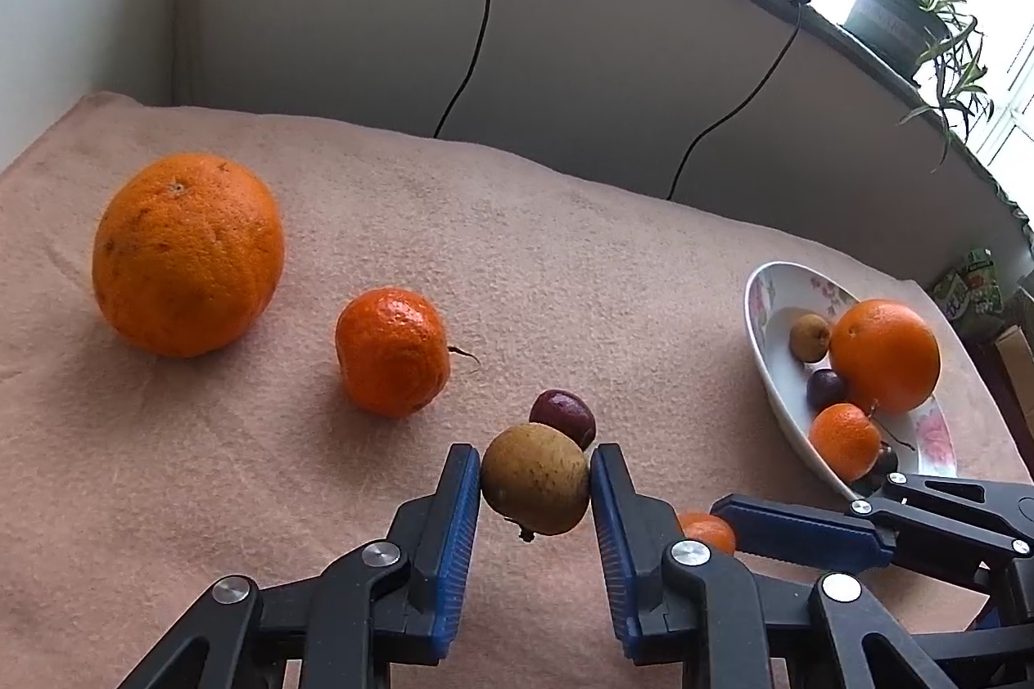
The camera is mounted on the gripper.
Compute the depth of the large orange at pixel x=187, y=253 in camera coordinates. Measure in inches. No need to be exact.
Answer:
Approximately 5 inches.
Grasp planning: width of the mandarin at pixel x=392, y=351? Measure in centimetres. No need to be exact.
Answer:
Maybe 3 centimetres.
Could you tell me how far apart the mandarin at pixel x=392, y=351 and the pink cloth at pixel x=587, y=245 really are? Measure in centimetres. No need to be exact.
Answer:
It comes to 15 centimetres.
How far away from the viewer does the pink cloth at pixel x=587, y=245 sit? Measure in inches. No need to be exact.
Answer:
I'd say 10 inches.
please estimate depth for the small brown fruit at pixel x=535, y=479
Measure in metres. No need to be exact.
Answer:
Roughly 0.11 metres from the viewpoint.
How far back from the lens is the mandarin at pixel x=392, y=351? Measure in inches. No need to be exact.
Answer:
Looks like 6 inches.
